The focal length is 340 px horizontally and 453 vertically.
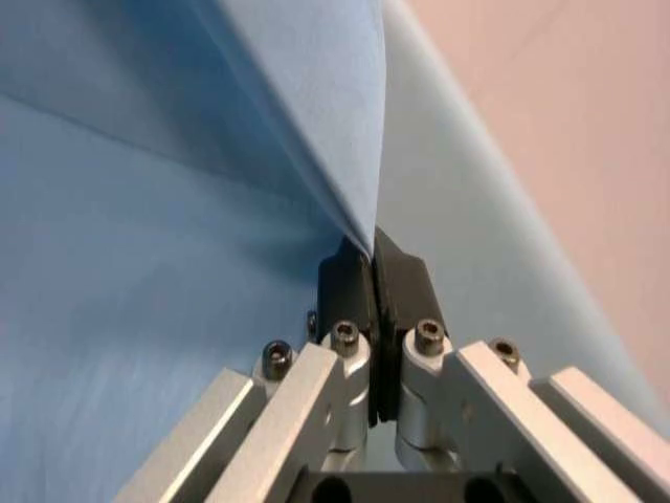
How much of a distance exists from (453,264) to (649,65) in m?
0.332

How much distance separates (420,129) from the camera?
1.508 ft

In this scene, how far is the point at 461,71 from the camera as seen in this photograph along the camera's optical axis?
544 mm

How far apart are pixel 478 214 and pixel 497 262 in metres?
0.051

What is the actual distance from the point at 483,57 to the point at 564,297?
11.75 inches

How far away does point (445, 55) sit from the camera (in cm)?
55.4

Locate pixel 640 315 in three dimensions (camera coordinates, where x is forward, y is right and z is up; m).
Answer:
(0.454, 0.419, -0.064)

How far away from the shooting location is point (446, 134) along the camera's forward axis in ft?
1.494

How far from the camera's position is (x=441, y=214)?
445mm

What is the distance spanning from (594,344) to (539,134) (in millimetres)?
234

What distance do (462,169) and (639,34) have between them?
27.8cm

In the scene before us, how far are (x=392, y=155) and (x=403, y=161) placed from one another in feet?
0.057

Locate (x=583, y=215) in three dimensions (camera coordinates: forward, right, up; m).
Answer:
(0.479, 0.360, 0.040)

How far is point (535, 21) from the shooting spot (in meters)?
0.500

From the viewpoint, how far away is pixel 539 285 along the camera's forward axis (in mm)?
416

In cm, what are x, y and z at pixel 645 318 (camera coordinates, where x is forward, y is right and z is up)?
(45.1, 42.4, -6.6)

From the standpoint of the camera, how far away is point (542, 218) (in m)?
0.500

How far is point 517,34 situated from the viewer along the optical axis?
0.510 m
